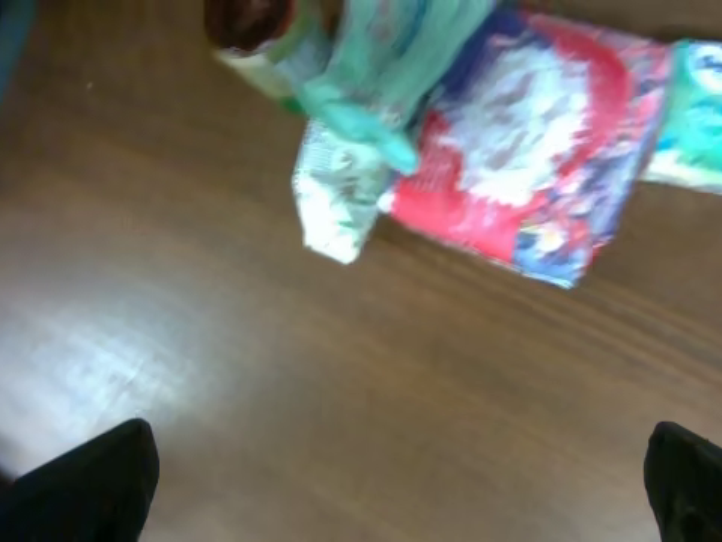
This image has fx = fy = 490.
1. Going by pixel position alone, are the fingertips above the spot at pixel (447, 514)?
yes
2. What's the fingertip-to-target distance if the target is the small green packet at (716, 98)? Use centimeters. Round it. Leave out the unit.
27
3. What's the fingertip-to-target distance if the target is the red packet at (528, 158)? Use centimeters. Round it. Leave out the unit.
20
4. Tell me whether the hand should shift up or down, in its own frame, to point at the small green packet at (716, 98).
up
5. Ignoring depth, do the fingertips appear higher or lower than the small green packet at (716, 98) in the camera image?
lower
